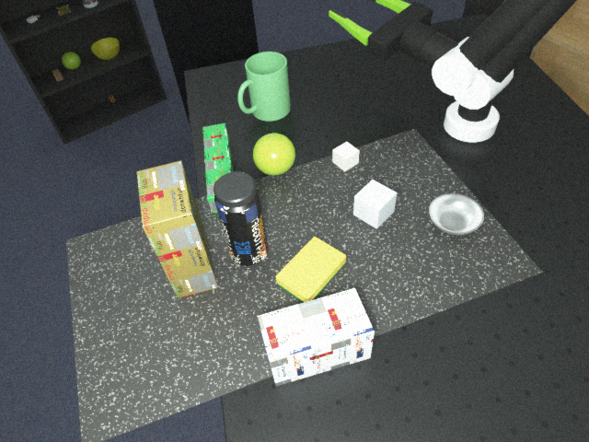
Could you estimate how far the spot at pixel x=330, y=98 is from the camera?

Roughly 38.9 inches

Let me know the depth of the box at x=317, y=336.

Roughly 22.3 inches

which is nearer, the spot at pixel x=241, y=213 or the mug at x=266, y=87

The spot at pixel x=241, y=213

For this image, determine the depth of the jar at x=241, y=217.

Roughly 25.0 inches

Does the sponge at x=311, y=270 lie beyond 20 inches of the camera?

Yes

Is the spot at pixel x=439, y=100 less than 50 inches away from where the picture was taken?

Yes

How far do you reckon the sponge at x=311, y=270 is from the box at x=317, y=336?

Roughly 5.6 inches

